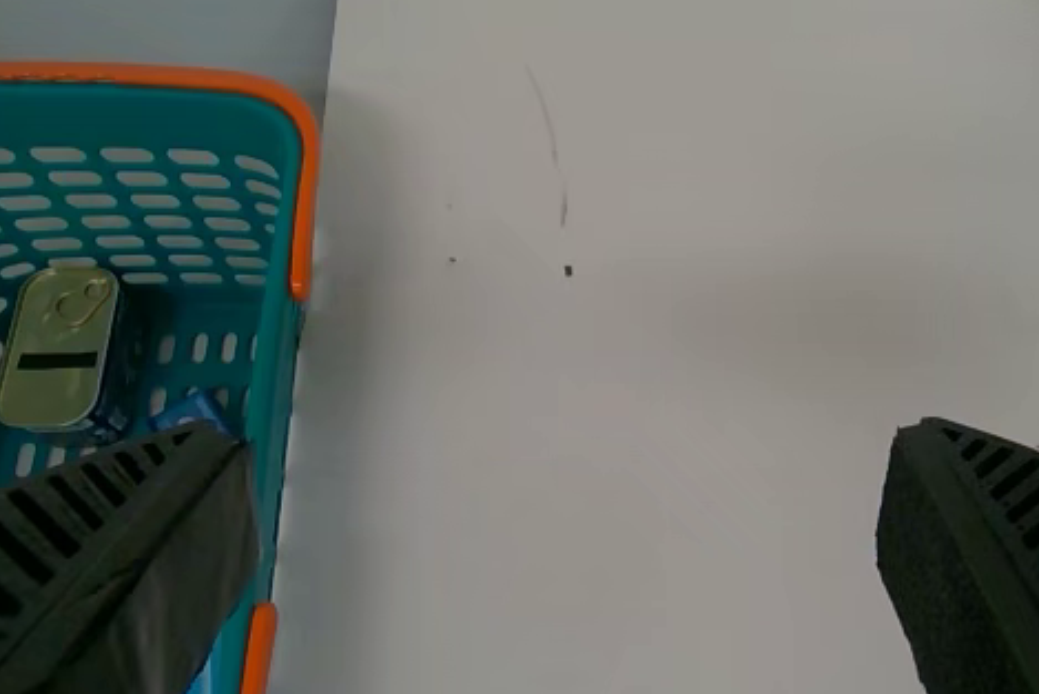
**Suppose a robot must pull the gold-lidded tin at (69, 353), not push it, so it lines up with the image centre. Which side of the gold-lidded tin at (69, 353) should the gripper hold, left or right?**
Right

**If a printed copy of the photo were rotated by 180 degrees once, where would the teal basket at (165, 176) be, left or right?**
Right

